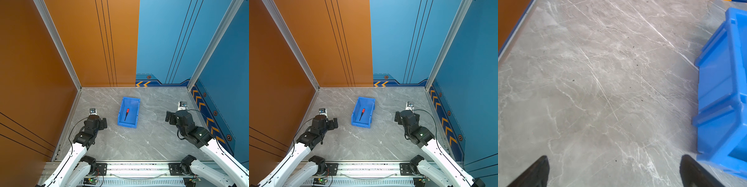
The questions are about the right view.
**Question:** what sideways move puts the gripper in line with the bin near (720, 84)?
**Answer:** 16.8 centimetres to the right, approximately.

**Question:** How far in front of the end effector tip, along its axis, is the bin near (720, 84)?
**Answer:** Approx. 12.9 centimetres.

